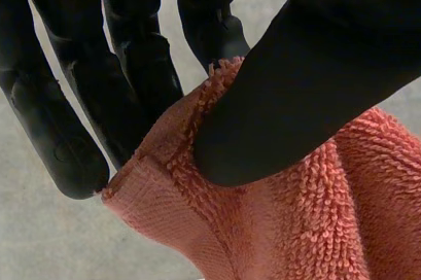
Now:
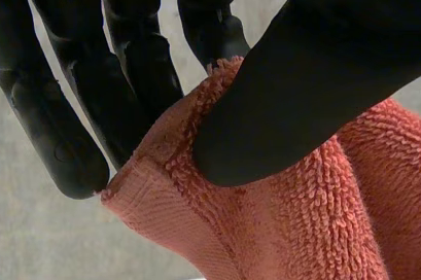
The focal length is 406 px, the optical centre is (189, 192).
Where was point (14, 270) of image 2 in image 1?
out of view
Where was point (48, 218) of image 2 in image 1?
[7, 227]
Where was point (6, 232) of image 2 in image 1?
out of view
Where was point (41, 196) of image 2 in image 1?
out of view
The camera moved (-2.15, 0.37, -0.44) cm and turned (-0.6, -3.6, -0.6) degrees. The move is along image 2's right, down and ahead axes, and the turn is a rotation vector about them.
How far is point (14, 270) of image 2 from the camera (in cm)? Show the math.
In image 1: out of view, so can't triangulate
Depth ≈ 74.0 cm
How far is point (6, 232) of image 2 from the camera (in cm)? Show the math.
In image 1: out of view, so can't triangulate
Depth ≈ 73.0 cm
